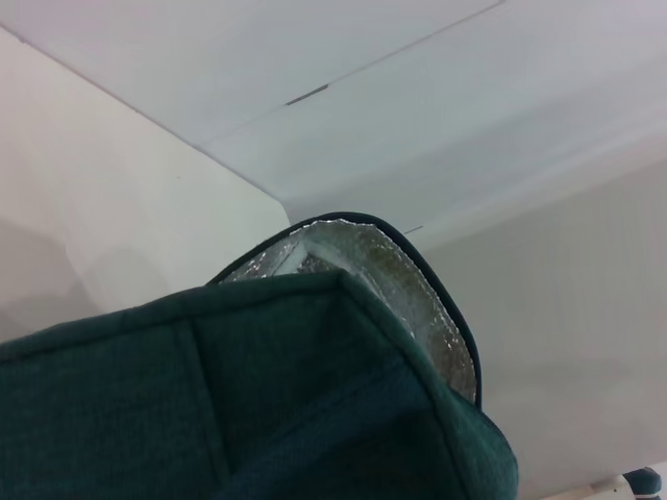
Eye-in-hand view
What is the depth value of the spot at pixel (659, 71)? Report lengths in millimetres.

800 millimetres

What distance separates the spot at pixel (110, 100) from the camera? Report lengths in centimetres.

48.2 centimetres

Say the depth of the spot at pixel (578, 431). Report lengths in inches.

54.5 inches

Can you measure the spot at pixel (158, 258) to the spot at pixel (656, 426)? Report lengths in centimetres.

126.5 centimetres

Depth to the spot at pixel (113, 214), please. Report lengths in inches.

16.5 inches

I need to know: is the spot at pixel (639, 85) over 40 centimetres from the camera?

yes

